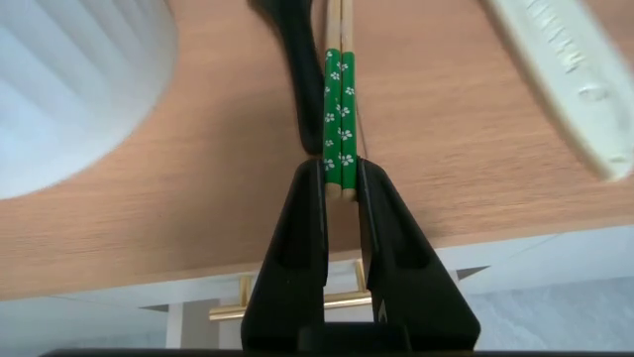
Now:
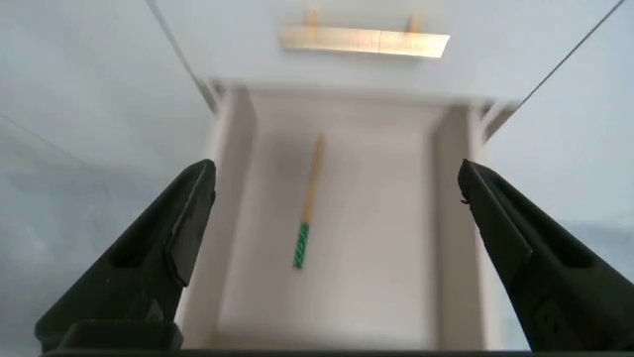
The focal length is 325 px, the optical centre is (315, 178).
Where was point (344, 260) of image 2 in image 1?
out of view
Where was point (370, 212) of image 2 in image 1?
out of view
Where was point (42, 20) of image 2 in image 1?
out of view
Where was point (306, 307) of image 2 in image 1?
out of view
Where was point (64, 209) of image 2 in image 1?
out of view
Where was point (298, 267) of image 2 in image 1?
out of view
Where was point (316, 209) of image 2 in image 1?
out of view
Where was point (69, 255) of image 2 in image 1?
out of view
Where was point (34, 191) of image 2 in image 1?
out of view
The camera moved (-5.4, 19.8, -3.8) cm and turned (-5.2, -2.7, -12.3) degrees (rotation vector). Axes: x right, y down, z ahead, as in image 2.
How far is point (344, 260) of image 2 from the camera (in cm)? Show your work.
In image 1: out of view, so can't triangulate
Depth ≈ 52.8 cm
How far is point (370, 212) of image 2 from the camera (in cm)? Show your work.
In image 1: out of view, so can't triangulate
Depth ≈ 54.9 cm
